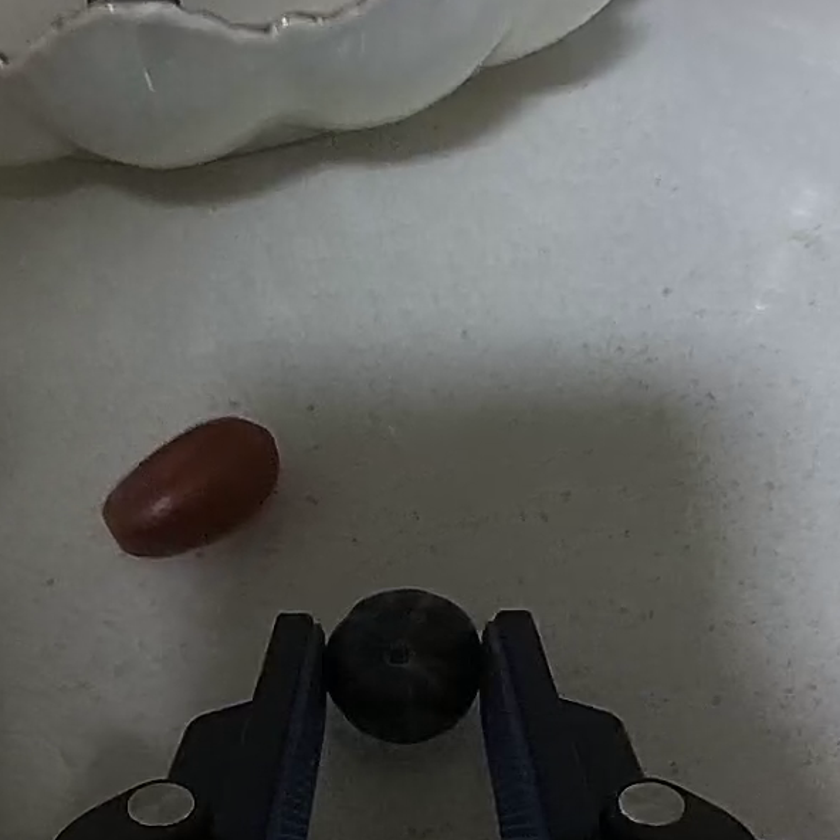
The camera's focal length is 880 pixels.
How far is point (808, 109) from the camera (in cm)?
23.3
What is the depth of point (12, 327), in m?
0.181
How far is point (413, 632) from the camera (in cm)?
11.7
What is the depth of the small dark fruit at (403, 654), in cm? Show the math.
True size ≈ 2.2 cm
Edge pixels: (403, 588), (403, 745)
Size in pixels = 745 − 588 = 157 px
Depth = focal length × true size / size in pixels = 880 × 2.2 / 157 = 12.3 cm
